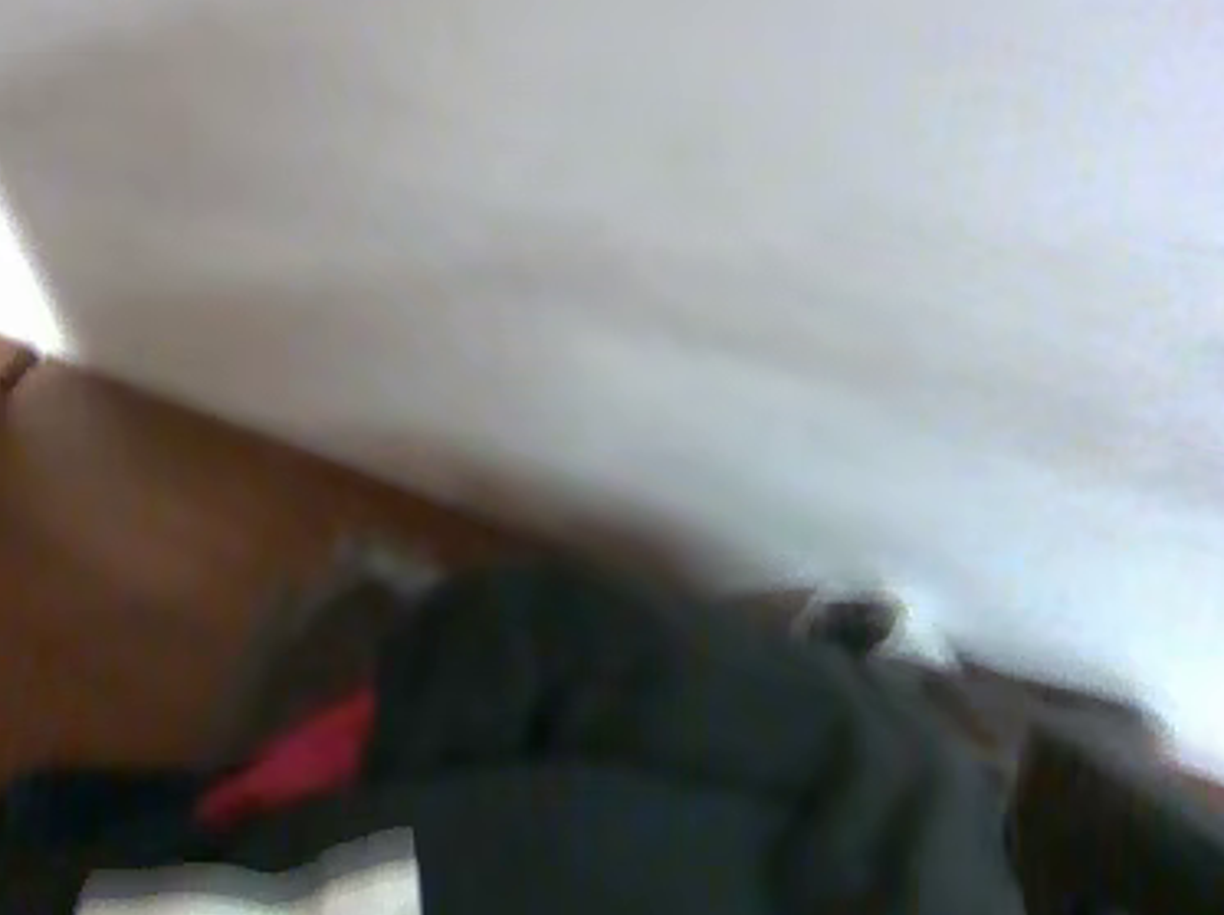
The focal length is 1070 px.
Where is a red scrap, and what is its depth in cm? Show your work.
Position in the image: (296, 762)
Opposite edges: (202, 822), (372, 723)
Size in pixels = √((372 − 202)² + (822 − 723)²) = 197 px
Real size ≈ 4.7 cm
Depth = focal length × real size / size in pixels = 1070 × 4.7 / 197 = 25.5 cm
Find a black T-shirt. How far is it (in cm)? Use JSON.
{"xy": [664, 752], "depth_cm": 22.9}
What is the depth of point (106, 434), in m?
0.421
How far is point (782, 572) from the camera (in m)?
0.340
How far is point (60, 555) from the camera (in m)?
0.387
